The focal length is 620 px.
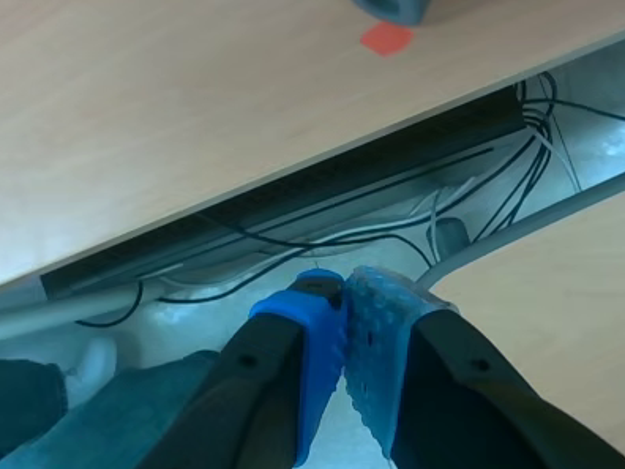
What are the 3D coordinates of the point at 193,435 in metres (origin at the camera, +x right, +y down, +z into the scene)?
(-0.014, 0.024, 0.073)

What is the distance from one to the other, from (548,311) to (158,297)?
36.23 inches

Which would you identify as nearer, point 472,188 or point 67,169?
point 67,169

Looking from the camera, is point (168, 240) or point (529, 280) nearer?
point (529, 280)

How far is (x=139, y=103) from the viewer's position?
1.288ft

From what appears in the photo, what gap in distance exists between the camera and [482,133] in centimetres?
50.7

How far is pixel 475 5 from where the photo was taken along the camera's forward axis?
0.351 metres

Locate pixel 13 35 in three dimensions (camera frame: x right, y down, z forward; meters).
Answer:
(-0.197, -0.131, 0.407)

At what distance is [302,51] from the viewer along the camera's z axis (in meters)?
0.371

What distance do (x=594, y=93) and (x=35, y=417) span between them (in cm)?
98.7

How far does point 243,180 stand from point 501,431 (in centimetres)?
31.5

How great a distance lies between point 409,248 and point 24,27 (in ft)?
2.473

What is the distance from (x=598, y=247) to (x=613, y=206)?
0.022 metres

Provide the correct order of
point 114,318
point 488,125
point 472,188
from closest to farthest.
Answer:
point 488,125, point 472,188, point 114,318

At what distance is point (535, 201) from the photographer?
3.266ft

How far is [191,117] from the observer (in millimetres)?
386

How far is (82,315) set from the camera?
90.9 centimetres

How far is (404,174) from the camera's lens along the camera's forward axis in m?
0.544

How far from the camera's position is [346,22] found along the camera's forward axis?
0.365 meters

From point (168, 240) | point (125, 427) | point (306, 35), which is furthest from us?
point (125, 427)

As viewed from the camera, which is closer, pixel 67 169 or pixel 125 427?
pixel 67 169

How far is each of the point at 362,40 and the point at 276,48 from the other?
0.165 feet

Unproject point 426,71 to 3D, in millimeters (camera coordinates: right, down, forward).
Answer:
(64, -91, 358)
